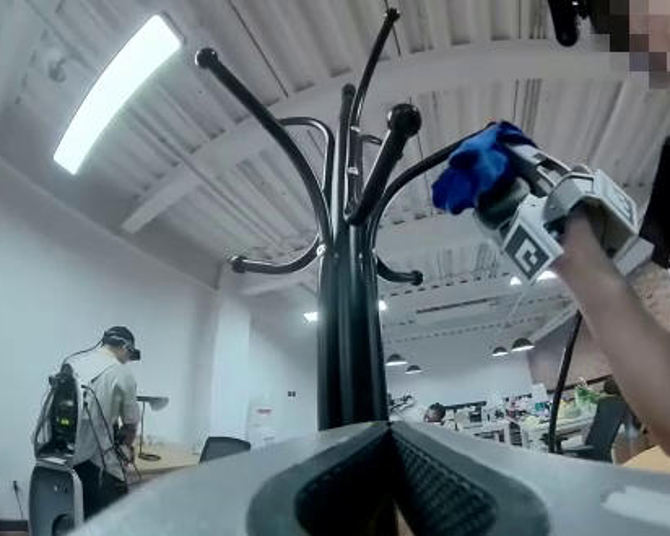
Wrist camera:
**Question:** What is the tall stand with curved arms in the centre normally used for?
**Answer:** Hanging coats and hats

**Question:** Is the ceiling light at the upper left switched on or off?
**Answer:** Switched on

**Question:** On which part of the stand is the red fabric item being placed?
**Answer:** The fabric item is blue, not red; it is at an upper arm on the right.

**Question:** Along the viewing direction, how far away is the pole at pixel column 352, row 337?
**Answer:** 0.18 m

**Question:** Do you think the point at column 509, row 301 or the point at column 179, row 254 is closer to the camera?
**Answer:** the point at column 179, row 254

